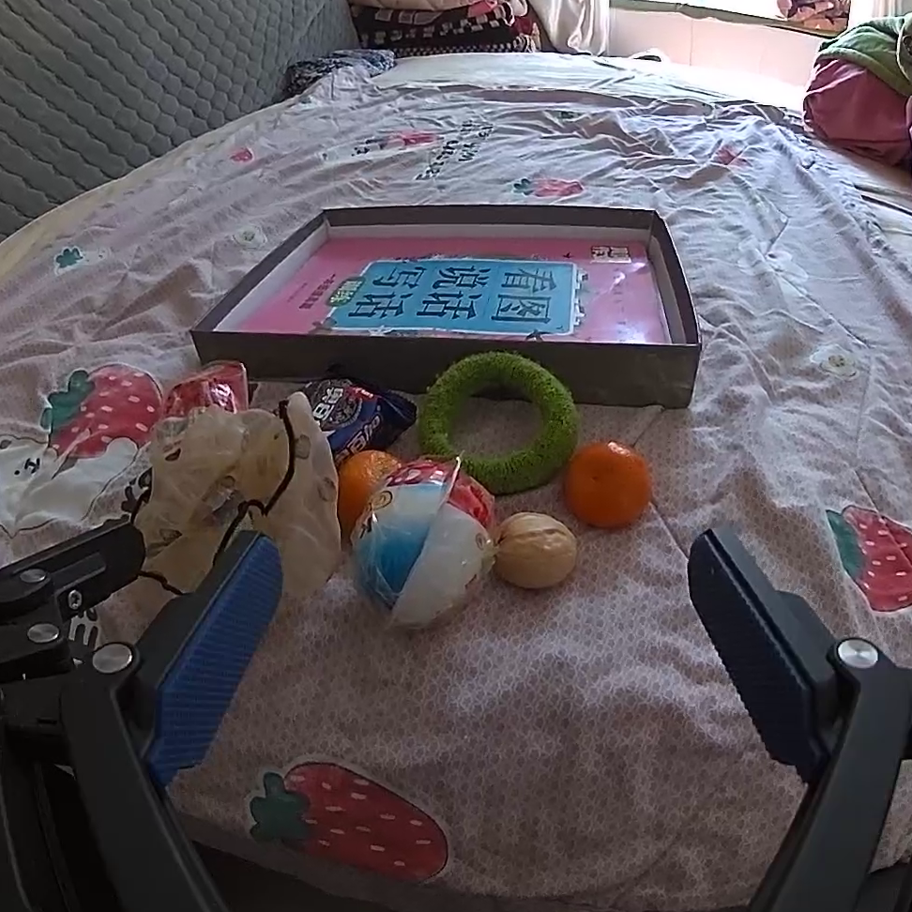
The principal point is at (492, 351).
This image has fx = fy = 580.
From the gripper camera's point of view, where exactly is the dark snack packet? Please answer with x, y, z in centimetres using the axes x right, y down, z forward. (-6.1, 1.9, 27.2)
